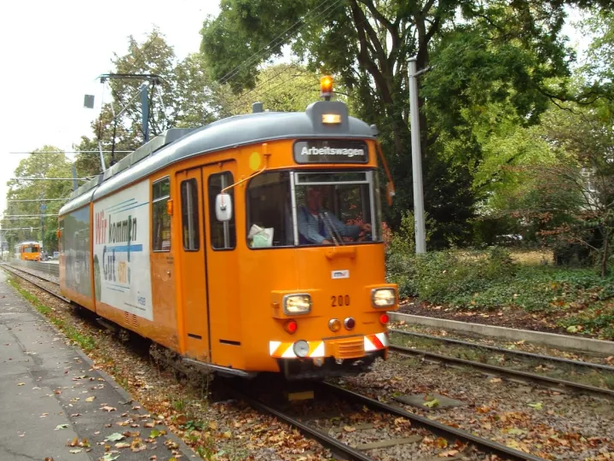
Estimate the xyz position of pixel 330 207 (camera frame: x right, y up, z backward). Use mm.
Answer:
(258, 258, -7591)

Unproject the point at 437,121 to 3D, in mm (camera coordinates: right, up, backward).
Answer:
(3798, 3175, -20146)

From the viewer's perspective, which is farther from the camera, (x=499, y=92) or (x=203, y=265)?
(x=499, y=92)

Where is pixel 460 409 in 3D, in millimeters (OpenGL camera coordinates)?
(1749, -2041, -7838)

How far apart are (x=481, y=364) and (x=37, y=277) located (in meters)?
43.5

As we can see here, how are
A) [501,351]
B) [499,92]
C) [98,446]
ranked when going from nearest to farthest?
[98,446] → [501,351] → [499,92]

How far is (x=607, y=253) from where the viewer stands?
15918mm

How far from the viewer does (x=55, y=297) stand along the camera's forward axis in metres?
28.6

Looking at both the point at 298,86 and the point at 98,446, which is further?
the point at 298,86

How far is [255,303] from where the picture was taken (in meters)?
7.37

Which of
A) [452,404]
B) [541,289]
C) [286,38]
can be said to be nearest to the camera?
[452,404]

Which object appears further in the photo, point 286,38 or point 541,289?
point 286,38

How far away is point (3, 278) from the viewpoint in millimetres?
48344

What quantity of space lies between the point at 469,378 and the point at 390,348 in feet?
8.48

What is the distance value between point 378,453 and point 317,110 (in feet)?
12.1

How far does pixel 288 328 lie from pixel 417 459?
6.09ft

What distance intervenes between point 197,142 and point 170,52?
118 ft

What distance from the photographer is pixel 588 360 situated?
10.6 meters

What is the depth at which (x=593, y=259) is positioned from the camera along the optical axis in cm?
1824

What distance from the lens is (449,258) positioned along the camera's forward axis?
18251 mm

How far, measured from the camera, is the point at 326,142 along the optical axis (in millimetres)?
7635

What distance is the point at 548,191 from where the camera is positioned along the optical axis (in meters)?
17.1

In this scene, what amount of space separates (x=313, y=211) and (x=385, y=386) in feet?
9.73
